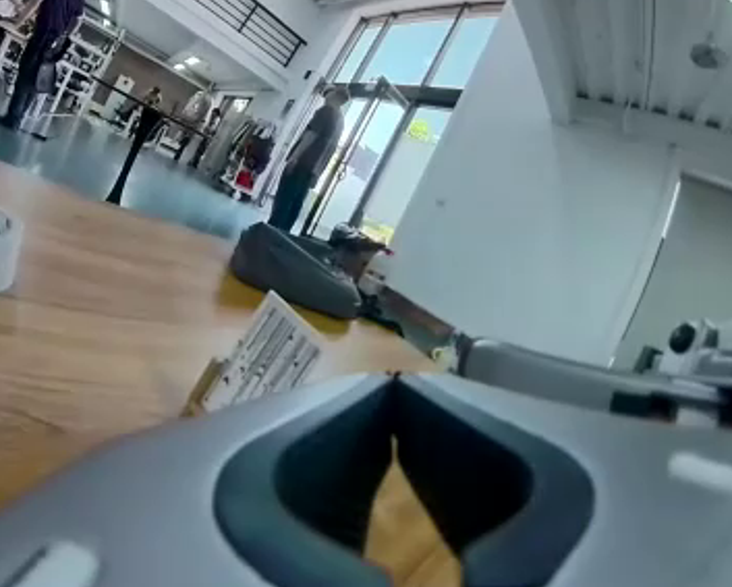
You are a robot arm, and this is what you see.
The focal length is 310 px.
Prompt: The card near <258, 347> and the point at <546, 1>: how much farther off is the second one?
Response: The difference in camera distance, the point at <546, 1> minus the card near <258, 347>, is 2.9 ft.

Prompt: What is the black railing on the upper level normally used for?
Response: Keeping people from falling.

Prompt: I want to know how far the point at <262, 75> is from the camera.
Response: The range from the camera to the point at <262, 75> is 15.5 ft.

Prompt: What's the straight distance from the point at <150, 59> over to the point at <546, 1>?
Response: The straight-line distance between the point at <150, 59> and the point at <546, 1> is 19.1 ft.

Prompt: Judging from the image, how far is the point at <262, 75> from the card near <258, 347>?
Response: The estimated distance from the card near <258, 347> to the point at <262, 75> is 20.5 ft.

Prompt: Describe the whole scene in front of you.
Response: You are looking across a light wooden surface in a bright, white-walled indoor space, and the view is tilted. A white card with printed text stands on the surface, with a dark grey rounded object beyond it. In the background a person stands near tall glass windows, and there are racks and equipment off to the left.

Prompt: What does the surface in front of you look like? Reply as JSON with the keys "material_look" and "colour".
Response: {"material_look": "wood", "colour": "light brown"}

